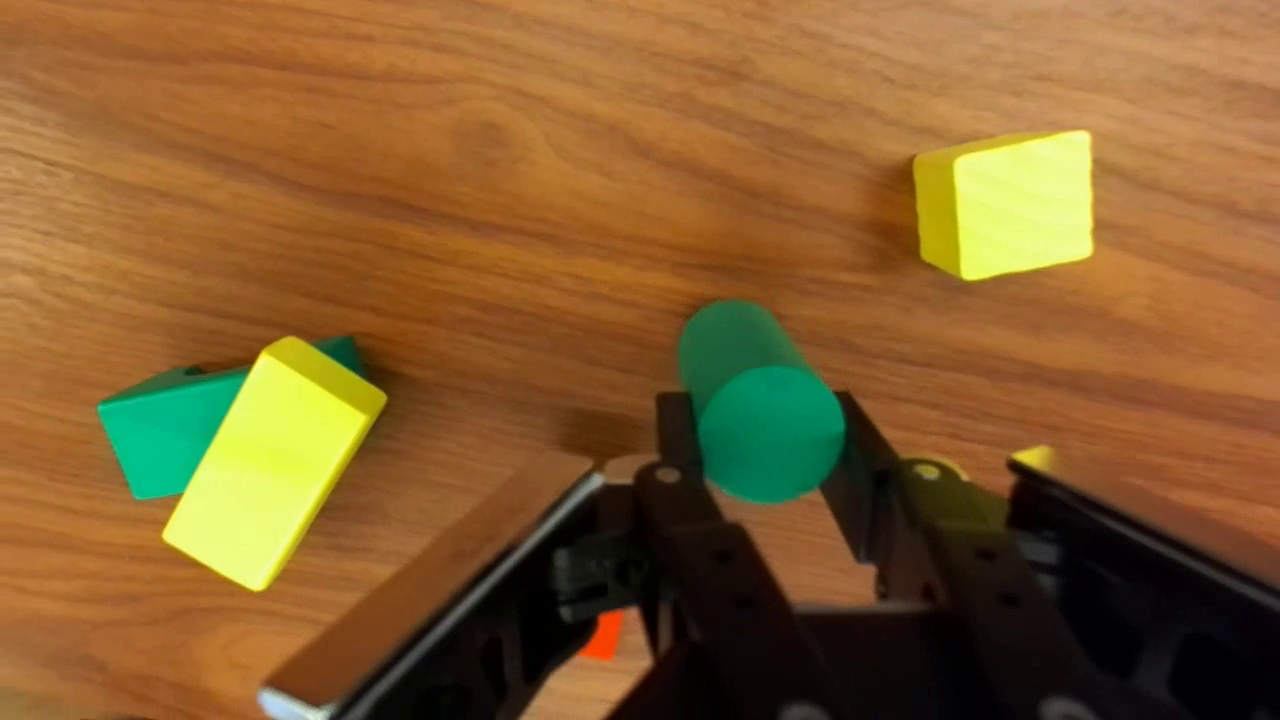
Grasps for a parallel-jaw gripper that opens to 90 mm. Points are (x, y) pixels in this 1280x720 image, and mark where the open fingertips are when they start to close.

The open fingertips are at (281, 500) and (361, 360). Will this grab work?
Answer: No

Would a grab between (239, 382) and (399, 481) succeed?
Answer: Yes

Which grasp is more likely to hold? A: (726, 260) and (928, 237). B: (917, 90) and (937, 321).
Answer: B

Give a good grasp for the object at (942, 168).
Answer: [[869, 206], [1095, 186]]

